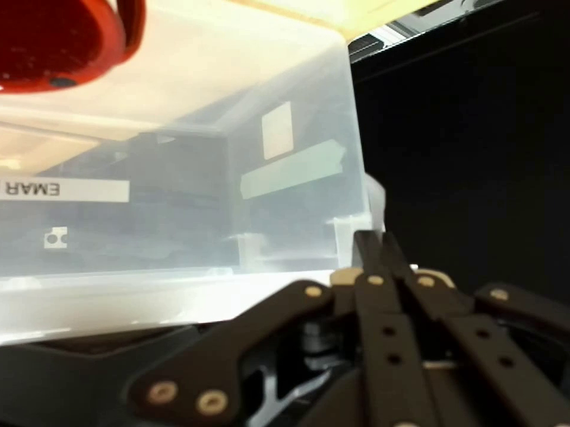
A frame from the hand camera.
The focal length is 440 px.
* **range the spot at (504, 319) to the red mug at (6, 47):** 7 inches.
* **the spot at (550, 72)-the red mug at (6, 47) closer to camera:** The red mug at (6, 47).
* **3D distance between the spot at (316, 339) and the spot at (545, 175):** 18 inches.
* **the spot at (316, 339) z distance from camera:** 5 inches.
